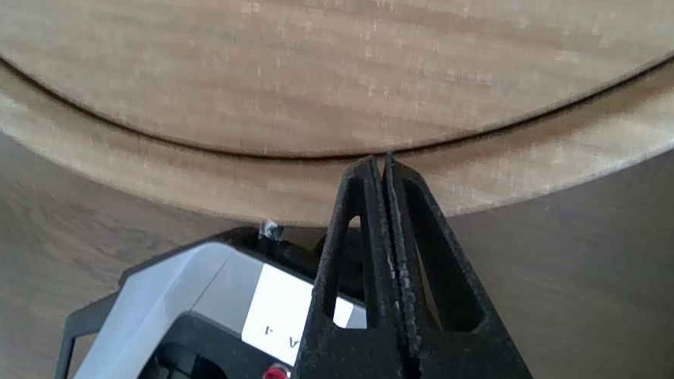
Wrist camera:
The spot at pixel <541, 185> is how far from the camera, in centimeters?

Roughly 11.9 centimeters.

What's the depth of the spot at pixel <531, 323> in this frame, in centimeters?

About 75.0 centimeters.

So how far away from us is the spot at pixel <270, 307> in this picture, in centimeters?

55.9 centimeters, roughly.

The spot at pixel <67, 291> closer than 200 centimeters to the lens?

yes

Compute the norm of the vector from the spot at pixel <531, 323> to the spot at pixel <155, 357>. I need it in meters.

About 0.543 meters apart.

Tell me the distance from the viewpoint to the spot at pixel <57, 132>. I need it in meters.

Roughly 0.158 meters from the viewpoint.

